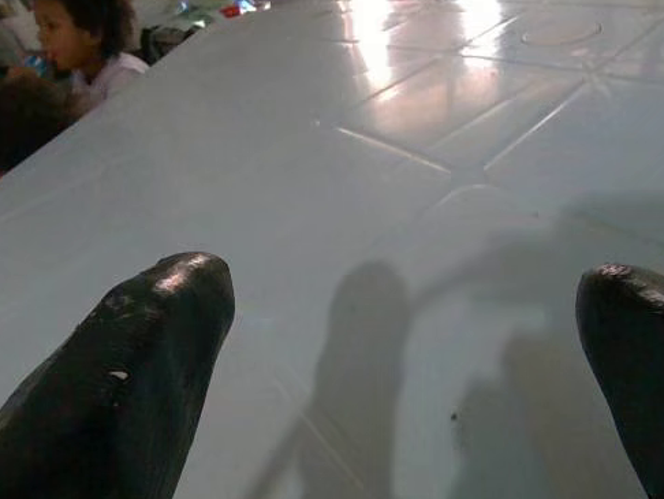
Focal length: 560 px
Checking: how far is the spot at pixel (288, 215) from my camera right now?
Roughly 23.9 cm from the viewpoint.
Can you tell how far the spot at pixel (92, 245) is from the camera?
The spot at pixel (92, 245) sits about 27.2 cm away.
In this picture, how far from the camera is the spot at pixel (387, 496)?
11.9 cm from the camera.
The spot at pixel (156, 305) or the spot at pixel (444, 306): which one is farther away from the camera?
The spot at pixel (444, 306), I'd say.
What's the camera depth reading for the spot at pixel (462, 449)?
The spot at pixel (462, 449) sits about 12.2 cm away.
The spot at pixel (387, 496) from the spot at pixel (444, 306), distance?
The distance is about 6.1 cm.
How far back from the lens is the spot at pixel (101, 152)?
Roughly 40.3 cm from the viewpoint.
